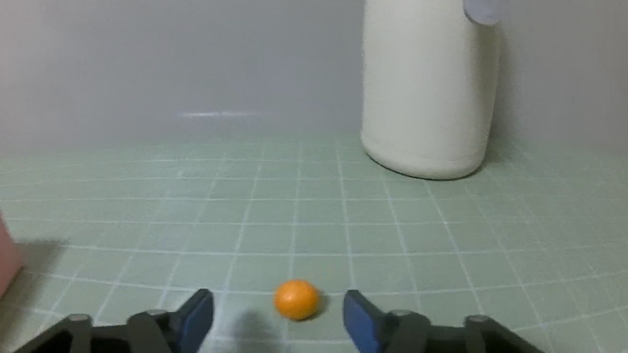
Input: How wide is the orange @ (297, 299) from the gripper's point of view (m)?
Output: About 0.023 m across.
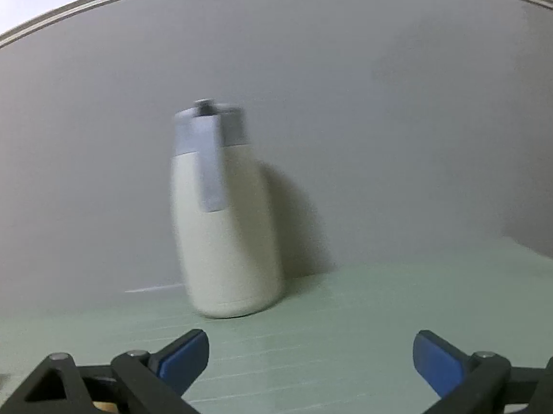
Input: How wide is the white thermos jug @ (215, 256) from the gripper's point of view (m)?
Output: About 0.127 m across.
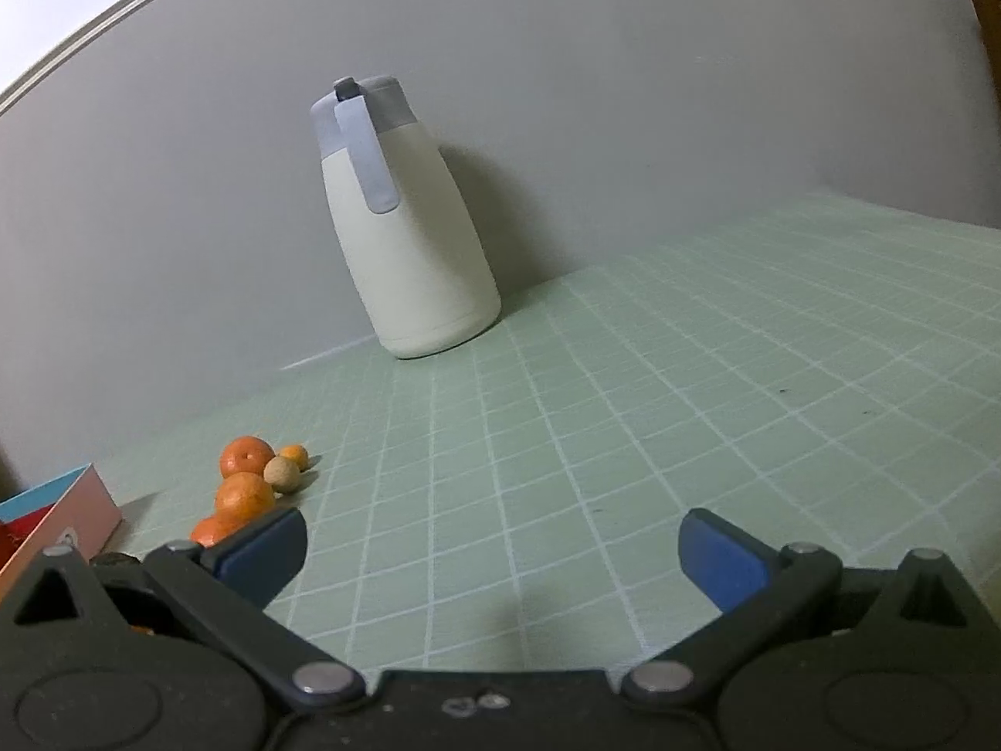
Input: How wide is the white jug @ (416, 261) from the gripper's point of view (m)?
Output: About 0.124 m across.
